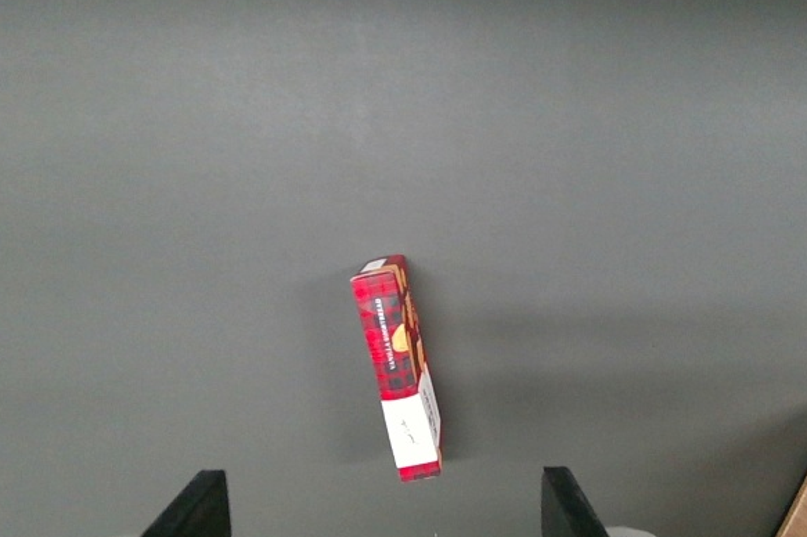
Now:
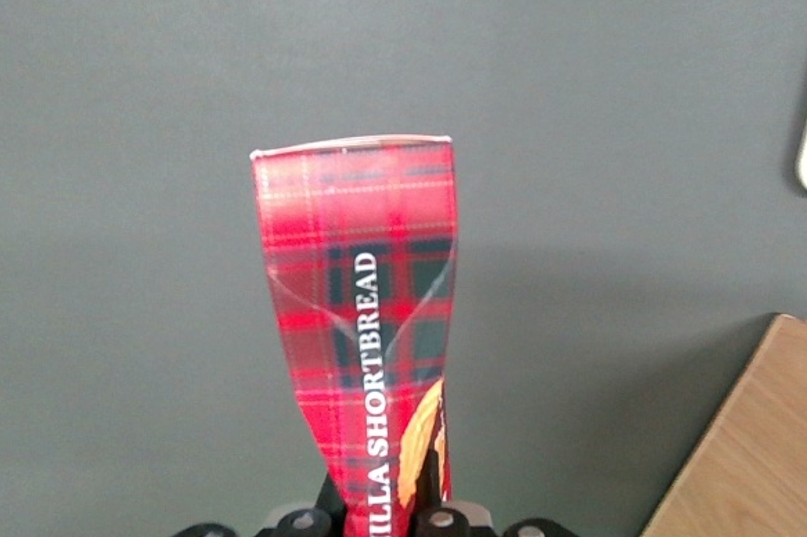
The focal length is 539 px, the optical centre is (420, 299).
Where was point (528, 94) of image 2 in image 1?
[597, 212]
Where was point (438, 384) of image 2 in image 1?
moved
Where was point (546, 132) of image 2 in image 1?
[614, 242]
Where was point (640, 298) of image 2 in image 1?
[712, 384]
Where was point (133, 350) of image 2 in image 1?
[249, 449]
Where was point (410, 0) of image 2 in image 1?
[491, 142]
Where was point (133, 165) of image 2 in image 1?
[254, 289]
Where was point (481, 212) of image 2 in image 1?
[559, 314]
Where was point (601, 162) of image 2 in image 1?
[667, 265]
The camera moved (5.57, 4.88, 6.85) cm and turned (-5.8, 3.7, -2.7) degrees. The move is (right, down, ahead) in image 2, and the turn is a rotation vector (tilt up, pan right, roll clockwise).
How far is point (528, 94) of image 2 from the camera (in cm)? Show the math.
Same point in image 1: (597, 212)
Lens distortion: small
Without the rotation = (597, 212) rotated by (5.8, -3.7, 2.7) degrees = (568, 165)
Disparity in y = 165 − 94 = 71 px
Pixels from centre = 165 − 299 = -134 px
Depth = (focal length × move down − pixels from centre × move ahead) ÷ disparity = (539 × 4.88 − (-134) × 6.85) ÷ 71 = (2630.32 − (-917.9)) ÷ 71 = 3548.22 ÷ 71 = 50.0 cm
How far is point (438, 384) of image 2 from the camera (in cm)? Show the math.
Same point in image 1: it moved, so can't triangulate
Depth by eye ≈ 12.7 cm
